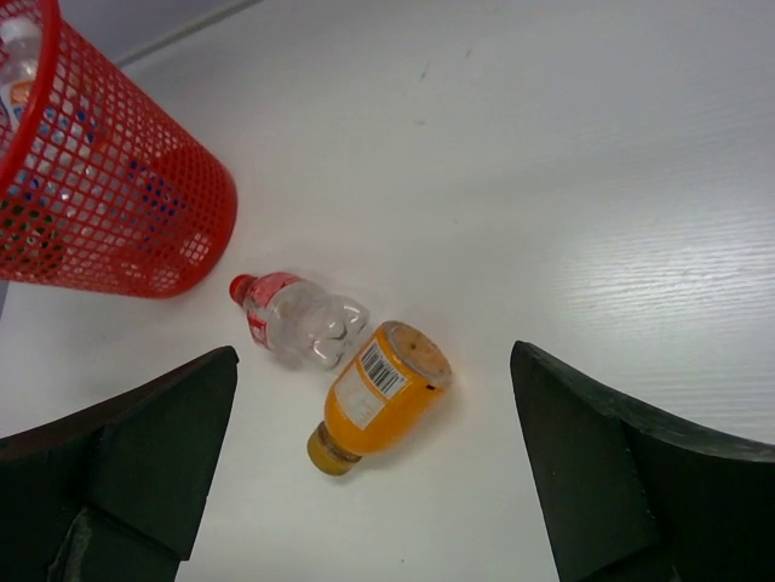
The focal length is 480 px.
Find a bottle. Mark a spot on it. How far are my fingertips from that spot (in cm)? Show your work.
Where the fingertips would meet: pixel (373, 356), depth ~ 14.9 cm
Bottle: pixel (400, 372), depth ~ 29.8 cm
Ahead = object depth - fingertip depth = 29.8 - 14.9 = 14.9 cm
Right of the fingertips ~ 1.2 cm
Down from the fingertips ~ 2.9 cm
Total distance = sqrt(ahead**2 + right**2 + down**2) = sqrt(14.9**2 + 1.2**2 + 2.9**2) = 15.2 cm
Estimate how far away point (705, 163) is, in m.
0.320
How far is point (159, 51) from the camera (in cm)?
67.5
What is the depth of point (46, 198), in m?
0.333
